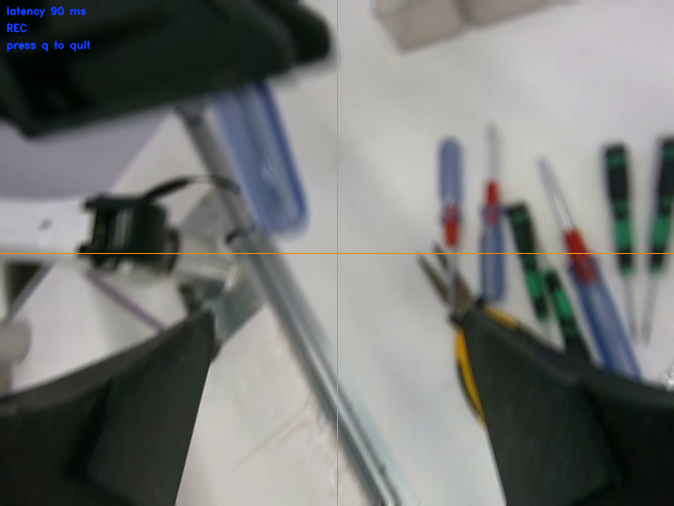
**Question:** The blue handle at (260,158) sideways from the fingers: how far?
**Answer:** left: 23 mm

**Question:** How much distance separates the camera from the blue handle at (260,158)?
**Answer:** 130 mm

